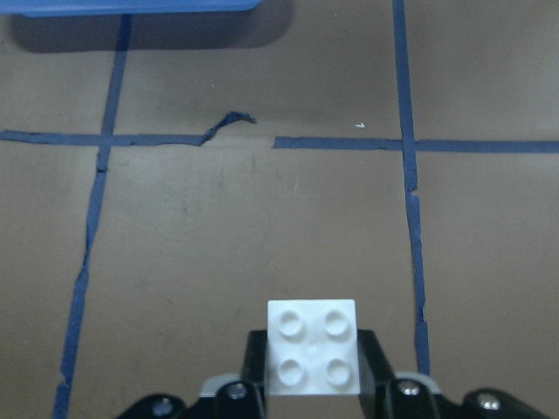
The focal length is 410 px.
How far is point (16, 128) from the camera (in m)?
0.33
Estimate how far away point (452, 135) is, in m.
0.32
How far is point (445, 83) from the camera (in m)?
0.33
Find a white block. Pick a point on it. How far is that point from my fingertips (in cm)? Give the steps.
Where the fingertips would meet: at (311, 355), depth ~ 16.0 cm
White block: at (311, 358), depth ~ 14.2 cm
Ahead = object depth - fingertip depth = 14.2 - 16.0 = -1.8 cm
Right of the fingertips ~ -0.1 cm
Down from the fingertips ~ -0.6 cm
Total distance = sqrt(ahead**2 + right**2 + down**2) = sqrt((-1.8)**2 + (-0.1)**2 + (-0.6)**2) = 1.9 cm
